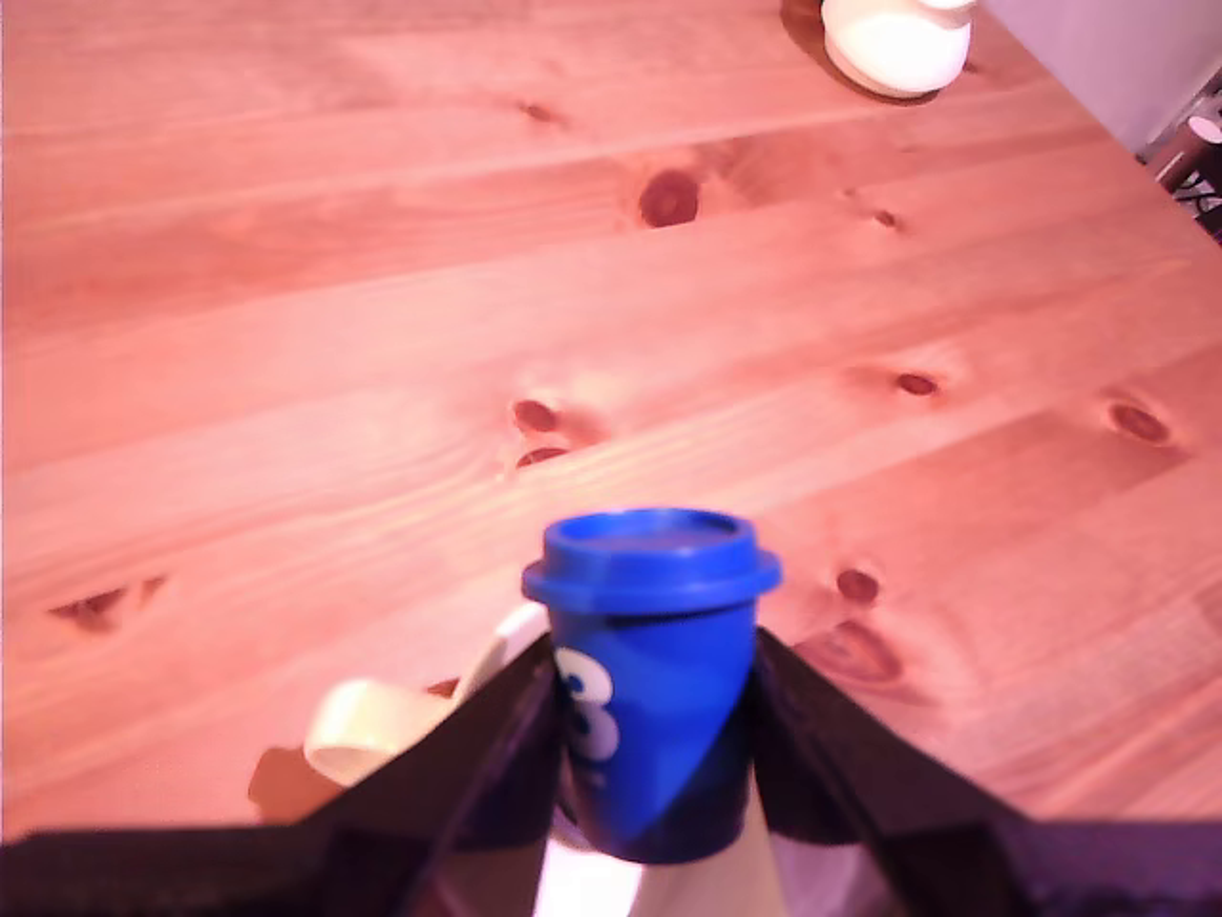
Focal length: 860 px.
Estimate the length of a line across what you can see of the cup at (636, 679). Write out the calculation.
Real span ≈ 4.9 cm
Edge pixels: (610, 852), (662, 509)
Span in pixels = √((662 − 610)² + (852 − 509)²) = 347 px
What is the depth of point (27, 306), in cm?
28.7
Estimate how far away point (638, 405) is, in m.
0.326
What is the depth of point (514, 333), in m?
0.330
